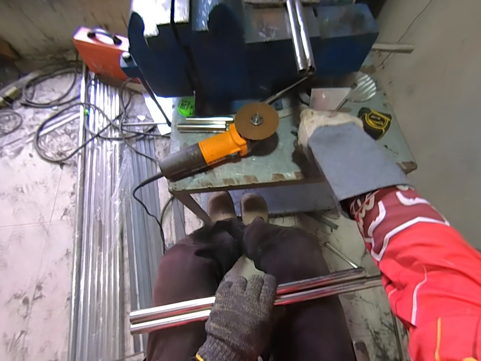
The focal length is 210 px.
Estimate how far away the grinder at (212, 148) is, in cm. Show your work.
Opposite edges: (168, 179), (275, 109)
True size ≈ 30.2 cm
Size in pixels = √((275 - 168)² + (179 - 109)²) = 128 px
Depth = focal length × true size / size in pixels = 210 × 30.2 / 128 = 49.5 cm
